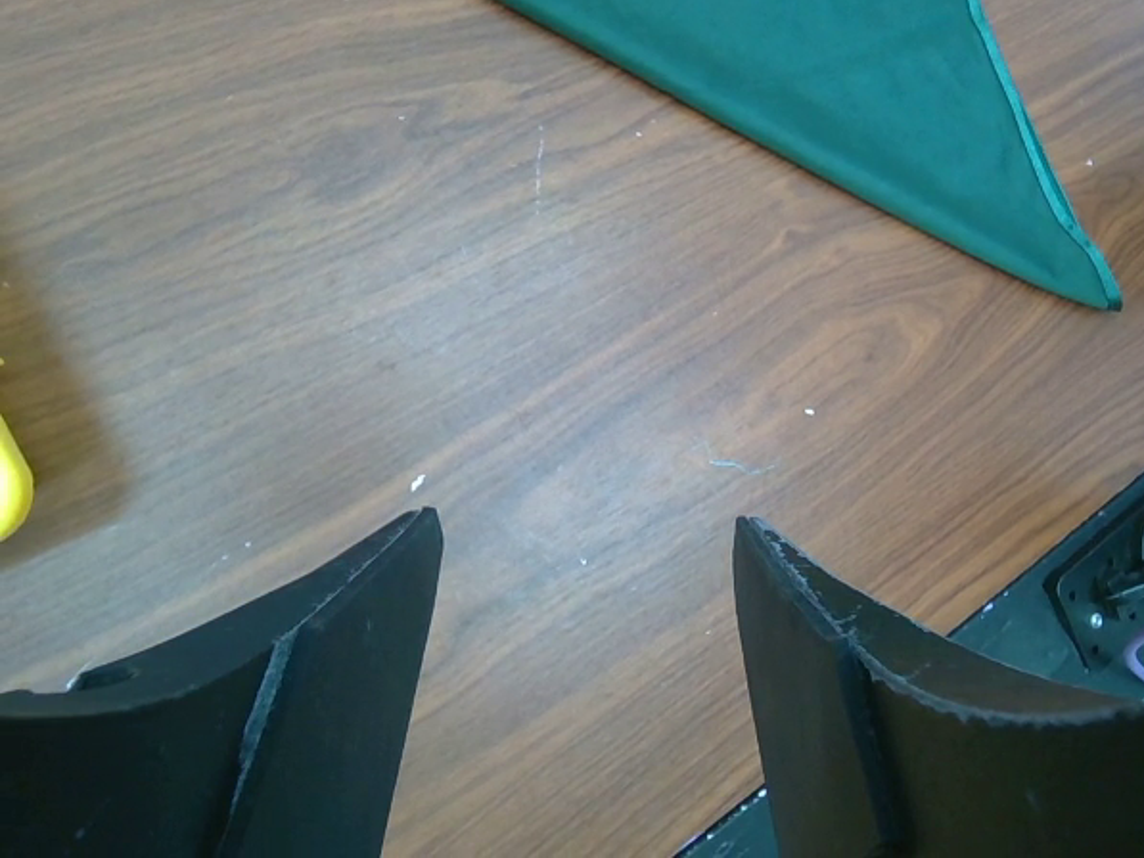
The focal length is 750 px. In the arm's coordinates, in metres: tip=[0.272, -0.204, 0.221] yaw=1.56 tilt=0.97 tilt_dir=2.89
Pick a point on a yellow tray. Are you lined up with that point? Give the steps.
Yellow tray: at (14, 474)
Going straight down, the gripper lands at: (451, 495)
Gap right in the image ≈ -0.146 m
Gap up in the image ≈ 0.010 m
Image right, in the arm's axes = (cos(yaw), sin(yaw)) = (cos(1.56), sin(1.56)) = (0.011, 1.000)
Image up, in the arm's axes = (-sin(yaw), cos(yaw)) = (-1.000, 0.011)
Move = gap right × image right + gap up × image up = -0.146 × (0.011, 1.000) + 0.010 × (-1.000, 0.011) = (-0.012, -0.146) m
Goal = tip + move = (0.272, -0.204) + (-0.012, -0.146) = (0.260, -0.350) m
Distance to move = √((-0.012)² + (-0.146)²) = 0.146 m
Lined up (within 0.02 m)? 0.146 ≥ 0.02, so no
